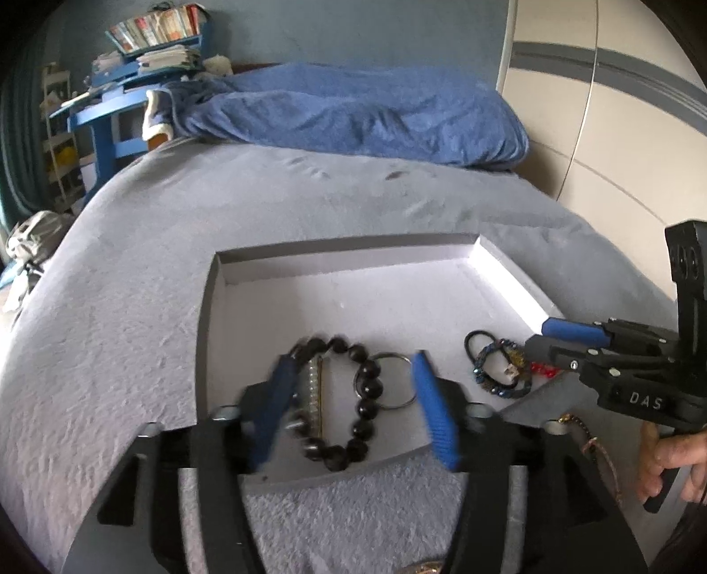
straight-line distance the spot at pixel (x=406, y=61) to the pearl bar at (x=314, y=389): 183.1cm.
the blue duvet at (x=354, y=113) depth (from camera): 75.7cm.
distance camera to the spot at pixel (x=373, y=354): 19.9cm.
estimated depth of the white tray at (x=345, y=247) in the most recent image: 25.6cm.
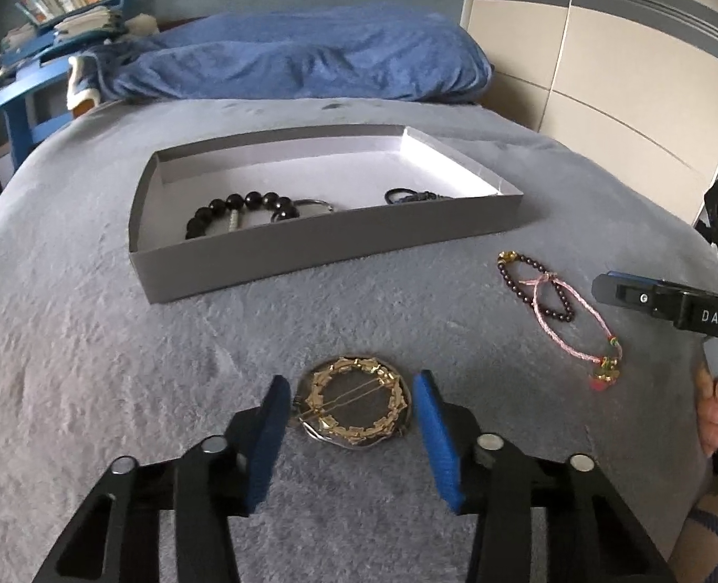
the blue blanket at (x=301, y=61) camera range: 77.6cm.
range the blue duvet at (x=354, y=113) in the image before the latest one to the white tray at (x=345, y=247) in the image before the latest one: 72.2cm.
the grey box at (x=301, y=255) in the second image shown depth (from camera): 18.1cm.
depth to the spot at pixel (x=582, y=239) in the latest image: 28.4cm.
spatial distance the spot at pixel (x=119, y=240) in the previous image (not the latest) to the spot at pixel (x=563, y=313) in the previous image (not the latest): 58.5cm.
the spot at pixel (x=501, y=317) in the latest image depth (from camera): 17.7cm.
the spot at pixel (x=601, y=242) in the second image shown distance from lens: 28.9cm.
